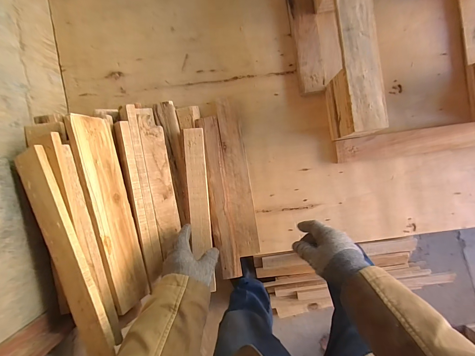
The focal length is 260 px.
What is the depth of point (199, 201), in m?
0.547
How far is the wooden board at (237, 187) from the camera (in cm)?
56.9
